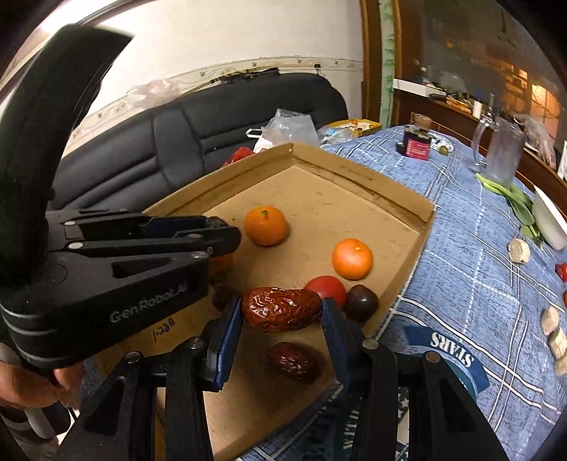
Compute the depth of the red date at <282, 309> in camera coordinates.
about 109 mm

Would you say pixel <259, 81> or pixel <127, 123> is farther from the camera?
pixel <259, 81>

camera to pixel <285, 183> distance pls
about 267 mm

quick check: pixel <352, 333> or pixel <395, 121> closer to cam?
pixel <352, 333>

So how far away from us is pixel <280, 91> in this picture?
about 904 mm

